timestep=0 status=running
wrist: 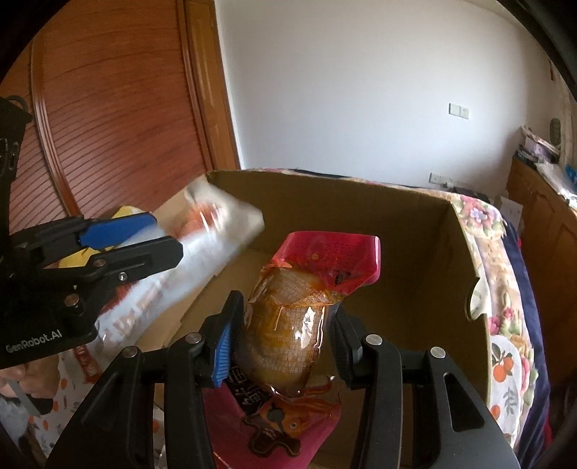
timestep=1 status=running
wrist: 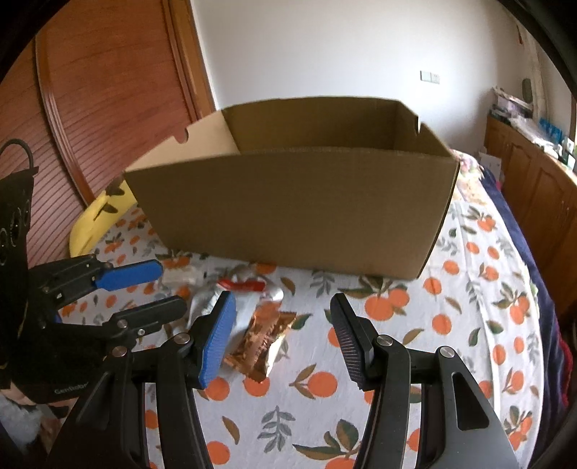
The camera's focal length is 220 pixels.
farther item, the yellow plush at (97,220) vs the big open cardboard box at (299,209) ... The yellow plush
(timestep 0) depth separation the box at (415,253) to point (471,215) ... 48.6 centimeters
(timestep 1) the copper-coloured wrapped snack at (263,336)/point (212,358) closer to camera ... Point (212,358)
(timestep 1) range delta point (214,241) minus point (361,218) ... 6.9 centimeters
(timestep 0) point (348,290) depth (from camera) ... 9.8 centimeters
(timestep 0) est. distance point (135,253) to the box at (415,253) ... 25.5 centimeters
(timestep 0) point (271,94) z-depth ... 155.3 centimeters
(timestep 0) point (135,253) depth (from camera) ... 9.6 centimeters
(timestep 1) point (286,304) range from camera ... 18.6 centimeters
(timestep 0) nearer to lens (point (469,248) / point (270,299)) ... Point (270,299)
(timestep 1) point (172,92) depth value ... 78.2 centimeters
